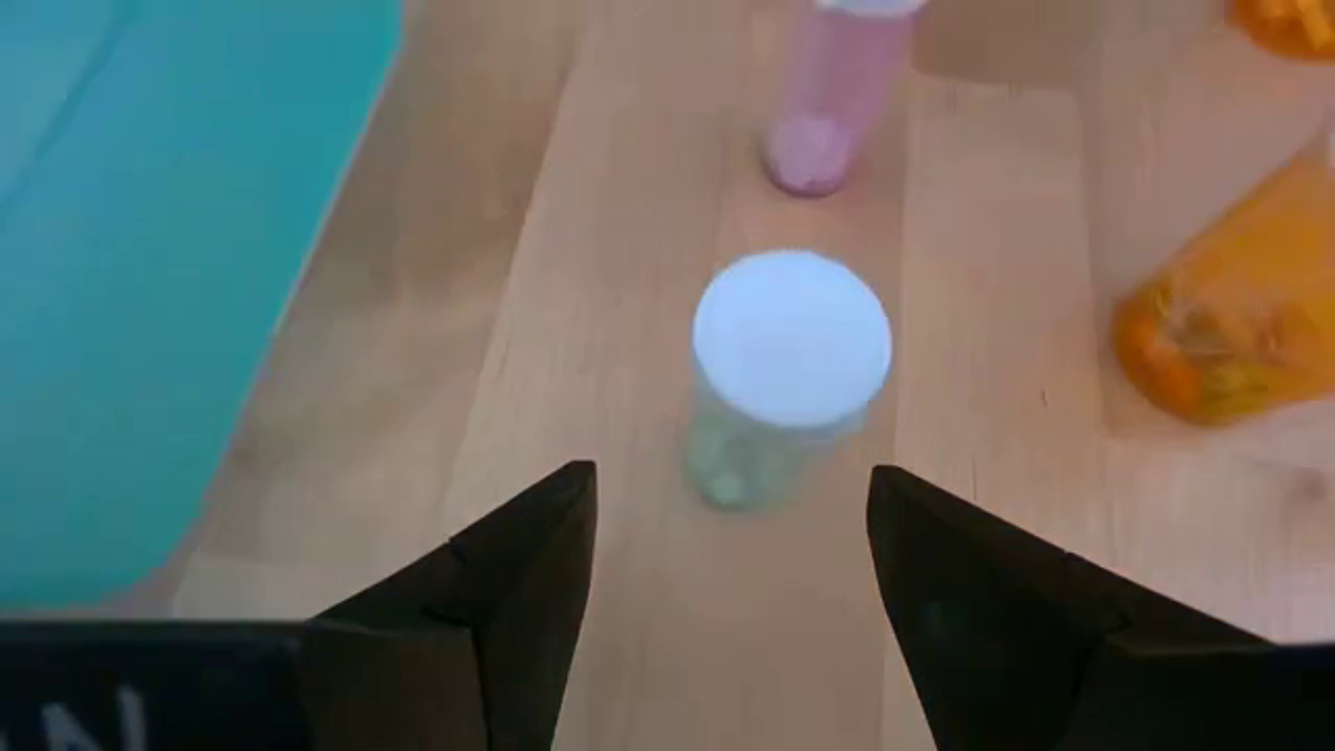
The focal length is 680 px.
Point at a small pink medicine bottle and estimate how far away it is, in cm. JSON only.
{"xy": [850, 44], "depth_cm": 12.9}
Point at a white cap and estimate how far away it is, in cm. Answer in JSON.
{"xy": [789, 336], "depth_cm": 9.1}
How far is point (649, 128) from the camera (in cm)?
17.9
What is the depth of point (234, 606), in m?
0.133
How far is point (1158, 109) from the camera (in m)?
0.187
